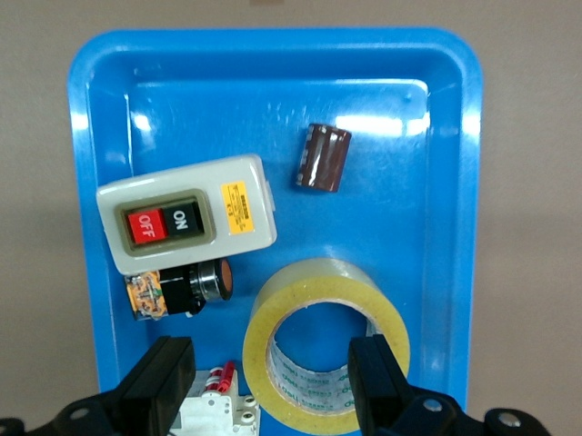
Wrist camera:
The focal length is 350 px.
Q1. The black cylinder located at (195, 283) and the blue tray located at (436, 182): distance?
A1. 184 mm

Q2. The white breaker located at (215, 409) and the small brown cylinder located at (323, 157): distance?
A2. 190 mm

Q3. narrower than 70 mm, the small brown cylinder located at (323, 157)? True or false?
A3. True

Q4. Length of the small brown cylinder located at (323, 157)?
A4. 42 mm

